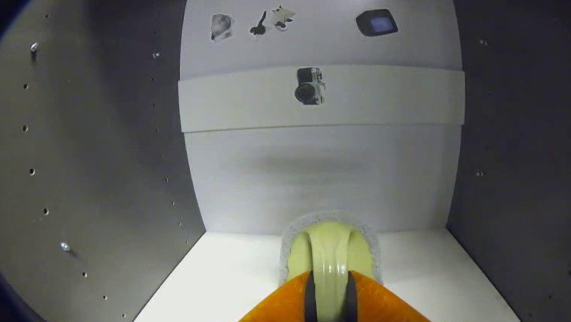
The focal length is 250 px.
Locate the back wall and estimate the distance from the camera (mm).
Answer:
(326, 180), 274 mm

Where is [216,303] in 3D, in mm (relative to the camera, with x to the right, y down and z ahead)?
(-72, 150, 191)

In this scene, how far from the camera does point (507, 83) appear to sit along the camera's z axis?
0.138 m

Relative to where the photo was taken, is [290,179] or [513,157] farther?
[290,179]

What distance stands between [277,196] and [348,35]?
0.726 ft

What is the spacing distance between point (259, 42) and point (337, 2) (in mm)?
100

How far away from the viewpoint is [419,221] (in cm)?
27.4

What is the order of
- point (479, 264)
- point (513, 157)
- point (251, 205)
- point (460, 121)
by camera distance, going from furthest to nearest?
point (251, 205)
point (460, 121)
point (479, 264)
point (513, 157)

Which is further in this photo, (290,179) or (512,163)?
(290,179)

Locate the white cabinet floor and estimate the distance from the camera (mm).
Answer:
(219,285), 217 mm

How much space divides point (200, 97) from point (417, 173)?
270 millimetres

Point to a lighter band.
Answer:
(385, 100)

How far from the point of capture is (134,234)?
0.623ft

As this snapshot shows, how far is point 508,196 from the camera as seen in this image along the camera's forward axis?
14.7 centimetres

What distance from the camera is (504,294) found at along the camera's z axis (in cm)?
12.4

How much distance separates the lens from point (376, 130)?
249mm

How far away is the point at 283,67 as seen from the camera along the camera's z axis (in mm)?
245

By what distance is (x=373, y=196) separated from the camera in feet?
0.893

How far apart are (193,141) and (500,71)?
0.335 m

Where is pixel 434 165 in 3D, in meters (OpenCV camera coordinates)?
(0.170, 0.005, 0.249)
